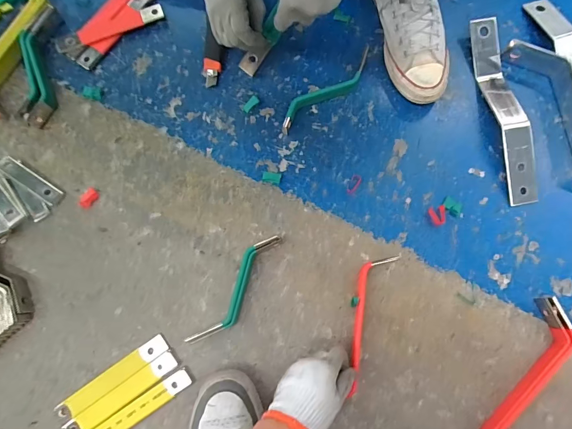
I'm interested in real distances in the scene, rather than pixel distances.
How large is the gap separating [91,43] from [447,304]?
758 millimetres

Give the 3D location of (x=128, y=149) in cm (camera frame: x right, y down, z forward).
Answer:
(-26.3, -10.8, 61.9)

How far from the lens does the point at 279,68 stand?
2.116 ft

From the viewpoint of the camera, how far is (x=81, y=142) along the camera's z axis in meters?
0.632

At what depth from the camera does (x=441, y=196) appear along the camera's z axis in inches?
22.60

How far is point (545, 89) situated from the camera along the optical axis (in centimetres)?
59.9

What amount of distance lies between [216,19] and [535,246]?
0.621 meters

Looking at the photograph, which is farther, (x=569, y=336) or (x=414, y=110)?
(x=414, y=110)

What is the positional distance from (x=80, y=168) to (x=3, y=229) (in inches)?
5.78

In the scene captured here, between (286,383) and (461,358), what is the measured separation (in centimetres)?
28.3

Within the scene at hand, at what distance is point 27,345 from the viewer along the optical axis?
544 mm

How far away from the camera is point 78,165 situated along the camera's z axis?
0.617m

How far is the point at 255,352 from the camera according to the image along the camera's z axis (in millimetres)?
535

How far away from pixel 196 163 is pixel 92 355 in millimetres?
339

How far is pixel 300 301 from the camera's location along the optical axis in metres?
0.548

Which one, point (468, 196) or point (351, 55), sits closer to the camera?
point (468, 196)

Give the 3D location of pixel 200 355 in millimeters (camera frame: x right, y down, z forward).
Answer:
(-132, 222, 544)

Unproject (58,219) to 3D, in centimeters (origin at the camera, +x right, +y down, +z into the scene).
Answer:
(-37.1, 1.0, 60.4)

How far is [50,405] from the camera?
52.5 cm

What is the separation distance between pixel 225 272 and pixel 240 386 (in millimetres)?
172

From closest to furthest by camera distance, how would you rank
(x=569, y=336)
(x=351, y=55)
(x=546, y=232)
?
(x=569, y=336) < (x=546, y=232) < (x=351, y=55)

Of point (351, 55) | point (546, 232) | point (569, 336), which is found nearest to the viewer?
point (569, 336)
